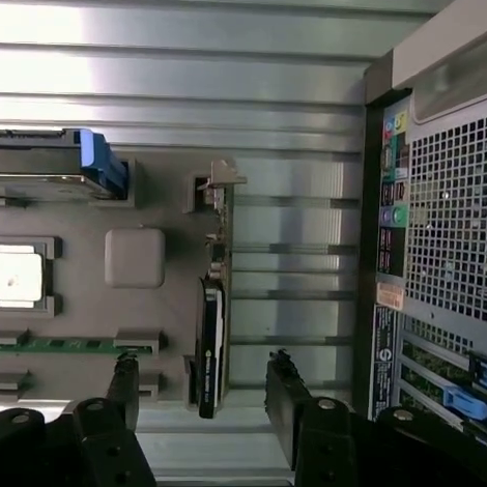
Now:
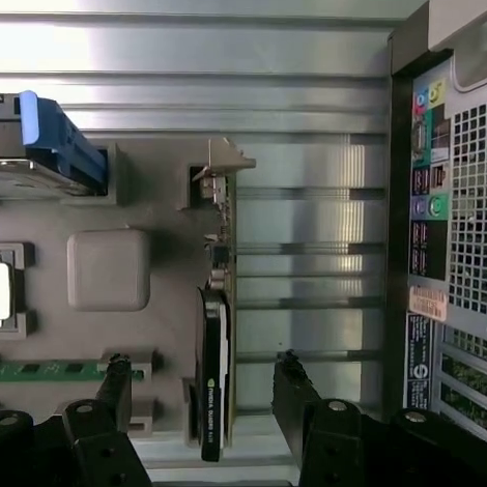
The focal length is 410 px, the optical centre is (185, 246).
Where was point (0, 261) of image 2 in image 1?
[34, 252]
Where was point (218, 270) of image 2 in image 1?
[216, 263]
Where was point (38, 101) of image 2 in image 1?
[94, 135]
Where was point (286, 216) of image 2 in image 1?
[275, 220]
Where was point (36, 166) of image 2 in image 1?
[86, 180]
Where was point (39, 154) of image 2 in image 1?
[89, 172]
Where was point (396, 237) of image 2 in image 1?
[367, 241]
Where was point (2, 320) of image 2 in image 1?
[34, 302]
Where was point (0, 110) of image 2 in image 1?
[63, 140]
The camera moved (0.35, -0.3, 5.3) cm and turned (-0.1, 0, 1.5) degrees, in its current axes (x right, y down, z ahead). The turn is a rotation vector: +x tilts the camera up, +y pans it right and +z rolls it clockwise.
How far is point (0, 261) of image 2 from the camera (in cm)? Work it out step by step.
In image 1: (34, 252)
Lens distortion: small
With the camera's turn undone = (34, 252) rotated by (0.1, 0, -1.5) degrees = (34, 255)
Parallax in x = 34 - 0 = 34 px
Pixels from centre = 34 - 185 = -151 px
Depth = (focal length * move right - pixels from centre * move ahead) / parallax = (410 * 0.35 - (-151) * 5.3) / 34 = (143.5 - (-800.3)) / 34 = 943.8 / 34 = 27.8 cm
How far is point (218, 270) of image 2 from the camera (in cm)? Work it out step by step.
In image 1: (216, 263)
Lens distortion: small
With the camera's turn undone = (216, 263) rotated by (0.1, 0, -1.5) degrees = (216, 261)
Parallax in y = 261 - 270 = -9 px, too small to triangulate
Depth ≈ 21.9 cm
